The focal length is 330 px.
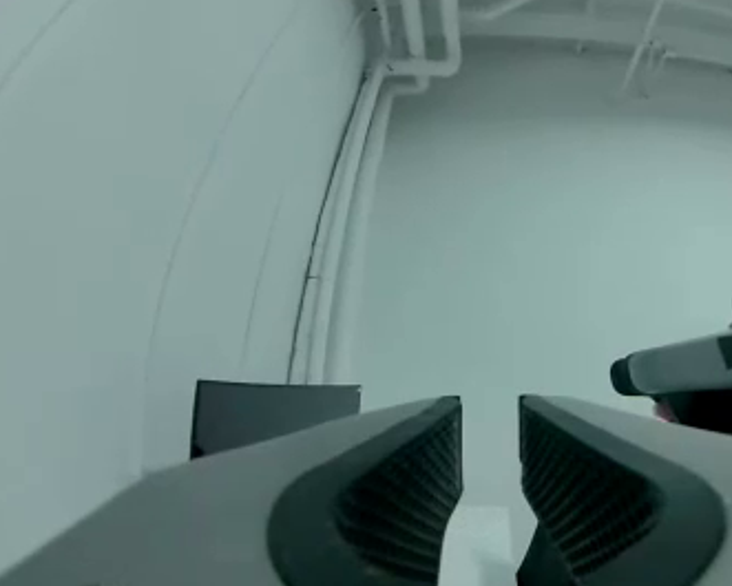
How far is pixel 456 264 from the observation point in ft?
4.88

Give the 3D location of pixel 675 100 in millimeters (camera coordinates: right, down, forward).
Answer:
(1962, -1287, 1325)

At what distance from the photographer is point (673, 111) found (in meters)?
1.31

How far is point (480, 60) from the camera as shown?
184.4cm

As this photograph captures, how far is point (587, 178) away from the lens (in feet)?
4.60

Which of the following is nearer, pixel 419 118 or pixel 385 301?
pixel 385 301

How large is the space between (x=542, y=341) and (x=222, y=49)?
1484 mm

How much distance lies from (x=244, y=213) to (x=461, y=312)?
93.6cm

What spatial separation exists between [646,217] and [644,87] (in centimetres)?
109.4

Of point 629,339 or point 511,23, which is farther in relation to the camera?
point 511,23

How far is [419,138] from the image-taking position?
175.8 cm

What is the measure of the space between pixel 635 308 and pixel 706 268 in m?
0.50

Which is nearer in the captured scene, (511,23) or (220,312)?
(220,312)

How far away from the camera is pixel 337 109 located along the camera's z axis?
52.66 inches

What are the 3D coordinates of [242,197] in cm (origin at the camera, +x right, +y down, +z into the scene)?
(-33.9, -24.1, 91.3)

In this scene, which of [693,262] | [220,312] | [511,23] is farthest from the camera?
[511,23]

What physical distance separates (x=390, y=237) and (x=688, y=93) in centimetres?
231.6

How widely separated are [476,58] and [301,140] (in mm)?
1586

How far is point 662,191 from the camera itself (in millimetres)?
1245

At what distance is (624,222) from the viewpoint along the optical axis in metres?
1.28

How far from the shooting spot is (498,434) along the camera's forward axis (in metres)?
1.25

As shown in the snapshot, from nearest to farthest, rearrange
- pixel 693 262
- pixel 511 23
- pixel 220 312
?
pixel 220 312, pixel 693 262, pixel 511 23

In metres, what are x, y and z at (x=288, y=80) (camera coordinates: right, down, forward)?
(-0.290, -0.658, 0.998)
